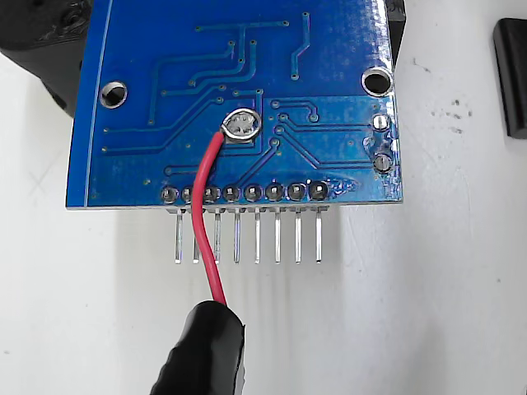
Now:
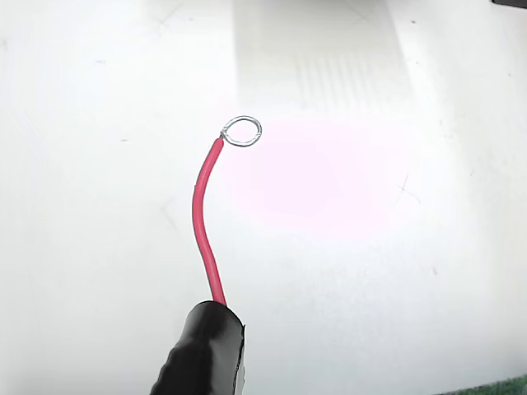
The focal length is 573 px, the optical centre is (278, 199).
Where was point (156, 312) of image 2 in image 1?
out of view
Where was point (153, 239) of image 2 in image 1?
out of view
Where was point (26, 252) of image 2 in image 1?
out of view
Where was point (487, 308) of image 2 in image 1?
out of view
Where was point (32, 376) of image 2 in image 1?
out of view
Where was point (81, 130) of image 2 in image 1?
out of view
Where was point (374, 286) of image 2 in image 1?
out of view
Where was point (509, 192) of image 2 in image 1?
out of view
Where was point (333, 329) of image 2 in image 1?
out of view
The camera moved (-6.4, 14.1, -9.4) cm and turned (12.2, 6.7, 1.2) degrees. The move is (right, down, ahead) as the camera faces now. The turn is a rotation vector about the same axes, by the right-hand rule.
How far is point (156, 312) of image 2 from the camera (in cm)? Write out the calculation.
Match in image 1: out of view, so can't triangulate
Depth by eye ≈ 23.4 cm
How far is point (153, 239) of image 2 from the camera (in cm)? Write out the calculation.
Match in image 1: out of view, so can't triangulate
Depth by eye ≈ 24.7 cm
